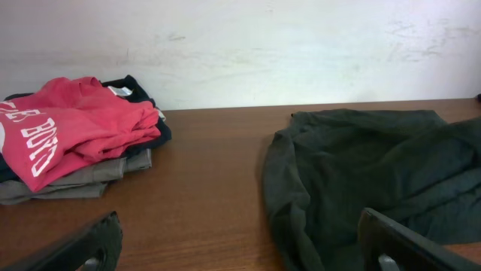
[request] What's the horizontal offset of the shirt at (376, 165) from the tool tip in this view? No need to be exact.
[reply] My estimate is 23 cm right.
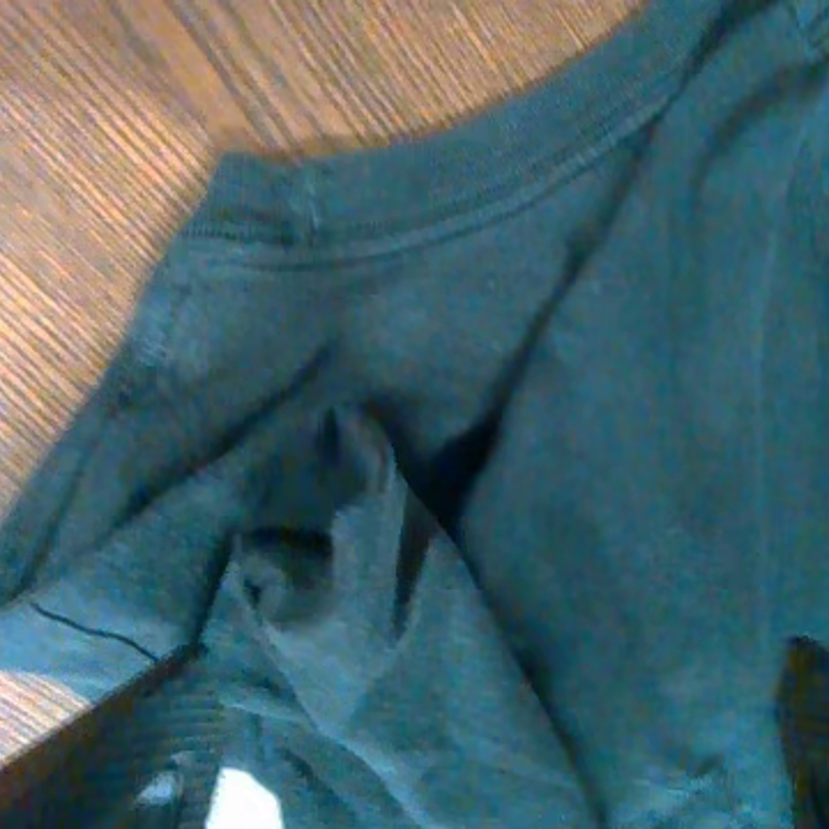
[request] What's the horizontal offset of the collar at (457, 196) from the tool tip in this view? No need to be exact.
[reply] My estimate is 1 cm left.
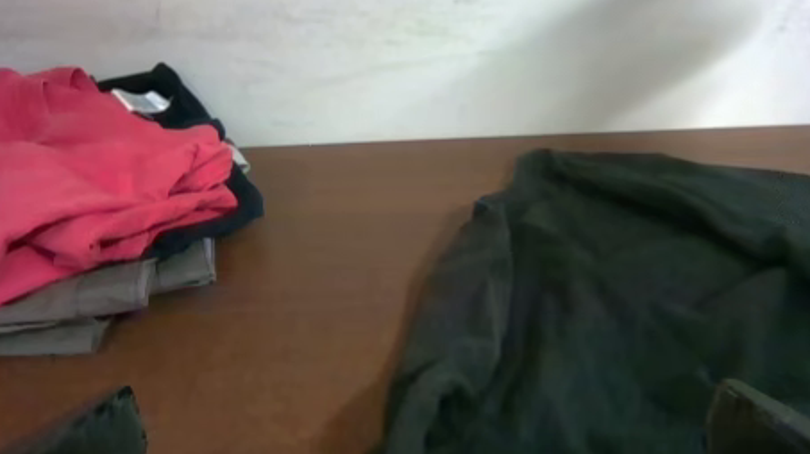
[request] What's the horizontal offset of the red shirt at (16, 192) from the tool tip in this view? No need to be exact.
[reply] My estimate is 25 cm left.
